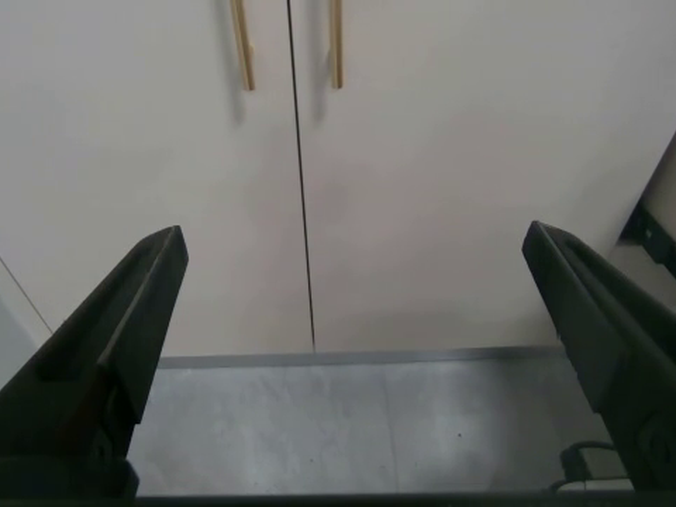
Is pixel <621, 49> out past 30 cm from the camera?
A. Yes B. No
A.
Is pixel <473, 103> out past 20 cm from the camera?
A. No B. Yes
B.
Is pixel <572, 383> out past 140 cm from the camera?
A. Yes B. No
B.
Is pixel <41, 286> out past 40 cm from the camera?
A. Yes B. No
A.
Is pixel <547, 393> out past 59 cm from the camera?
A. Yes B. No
A.
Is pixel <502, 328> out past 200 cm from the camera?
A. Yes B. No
B.
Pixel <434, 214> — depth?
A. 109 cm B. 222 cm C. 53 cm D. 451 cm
C.
